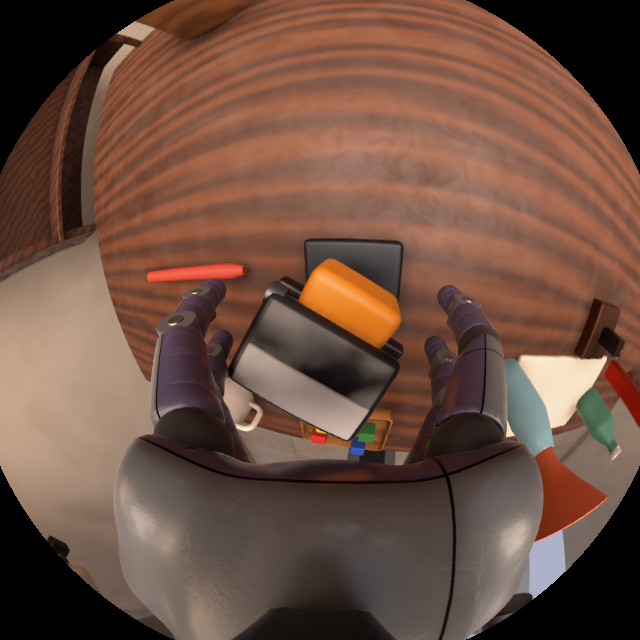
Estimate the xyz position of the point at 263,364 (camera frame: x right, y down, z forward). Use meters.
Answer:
(-0.037, 0.029, 0.135)

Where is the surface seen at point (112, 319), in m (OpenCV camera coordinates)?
(-1.202, -0.003, 0.808)

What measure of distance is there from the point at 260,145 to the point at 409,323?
294 millimetres

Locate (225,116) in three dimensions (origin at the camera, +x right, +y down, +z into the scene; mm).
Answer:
(-130, -280, 174)

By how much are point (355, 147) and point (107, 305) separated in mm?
1381

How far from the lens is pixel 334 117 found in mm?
160

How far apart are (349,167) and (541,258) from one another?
0.893 feet

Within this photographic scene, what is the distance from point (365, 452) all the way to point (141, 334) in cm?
101.6

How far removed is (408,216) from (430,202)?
3.1 centimetres

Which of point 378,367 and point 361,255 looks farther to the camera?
point 361,255

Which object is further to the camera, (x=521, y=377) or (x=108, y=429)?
(x=108, y=429)

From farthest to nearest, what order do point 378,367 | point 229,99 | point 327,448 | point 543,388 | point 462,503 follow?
point 327,448 > point 543,388 > point 229,99 > point 378,367 > point 462,503

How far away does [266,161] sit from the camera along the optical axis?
201 millimetres

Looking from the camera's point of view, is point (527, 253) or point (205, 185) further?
point (205, 185)

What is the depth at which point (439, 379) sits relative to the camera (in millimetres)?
115

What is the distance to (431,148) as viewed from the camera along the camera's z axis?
0.500ft

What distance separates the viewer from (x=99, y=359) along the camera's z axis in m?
0.713

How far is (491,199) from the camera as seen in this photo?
15.6 cm

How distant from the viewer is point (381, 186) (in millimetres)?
189

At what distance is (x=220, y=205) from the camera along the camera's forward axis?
0.239 m

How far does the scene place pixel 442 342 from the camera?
5.80 inches

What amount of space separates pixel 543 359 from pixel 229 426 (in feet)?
1.374

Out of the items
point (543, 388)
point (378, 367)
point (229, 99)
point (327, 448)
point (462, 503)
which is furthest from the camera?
point (327, 448)
